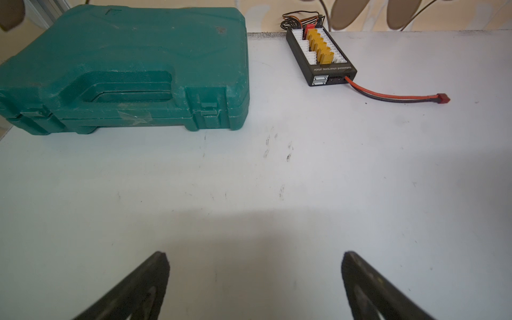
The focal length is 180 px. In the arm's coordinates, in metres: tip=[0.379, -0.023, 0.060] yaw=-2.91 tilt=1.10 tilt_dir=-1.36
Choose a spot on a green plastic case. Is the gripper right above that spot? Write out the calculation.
Green plastic case: pixel (120, 66)
Going straight down, the gripper lands at: (253, 271)
Error right in the picture ~ -0.138 m
Error up in the picture ~ 0.165 m
Picture right, in the arm's axes = (cos(yaw), sin(yaw)) = (cos(-2.91), sin(-2.91)) = (-0.973, -0.230)
Picture up, in the arm's axes = (-sin(yaw), cos(yaw)) = (0.230, -0.973)
Move = error right * picture right + error up * picture up = -0.138 * (-0.973, -0.230) + 0.165 * (0.230, -0.973) = (0.172, -0.129) m
Goal = tip + move = (0.379, -0.023) + (0.172, -0.129) = (0.551, -0.152) m
Length of the move = sqrt(0.172**2 + (-0.129)**2) = 0.215 m
Lined up (within 0.02 m)? 0.215 >= 0.02, so no
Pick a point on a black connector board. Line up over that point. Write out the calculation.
Black connector board: pixel (329, 74)
Going straight down, the gripper lands at: (253, 271)
Error right in the picture ~ 0.103 m
Error up in the picture ~ 0.214 m
Picture right, in the arm's axes = (cos(yaw), sin(yaw)) = (cos(-2.91), sin(-2.91)) = (-0.973, -0.230)
Picture up, in the arm's axes = (-sin(yaw), cos(yaw)) = (0.230, -0.973)
Move = error right * picture right + error up * picture up = 0.103 * (-0.973, -0.230) + 0.214 * (0.230, -0.973) = (-0.051, -0.232) m
Goal = tip + move = (0.379, -0.023) + (-0.051, -0.232) = (0.328, -0.255) m
Length of the move = sqrt((-0.051)**2 + (-0.232)**2) = 0.238 m
Lined up already (within 0.02 m)? 0.238 >= 0.02, so no
